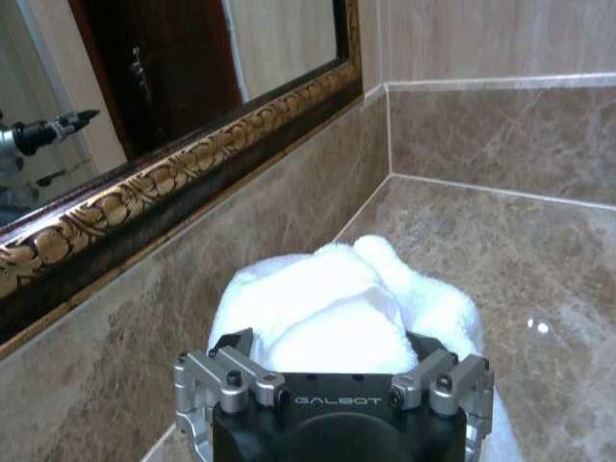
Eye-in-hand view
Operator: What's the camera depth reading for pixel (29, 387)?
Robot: 19.9 cm.
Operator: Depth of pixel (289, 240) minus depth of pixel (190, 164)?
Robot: 11.8 cm.
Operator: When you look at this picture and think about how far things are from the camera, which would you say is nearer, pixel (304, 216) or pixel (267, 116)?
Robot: Pixel (267, 116).
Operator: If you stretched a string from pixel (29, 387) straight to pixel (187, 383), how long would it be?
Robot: 13.3 cm.
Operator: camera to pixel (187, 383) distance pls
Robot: 14.7 cm.
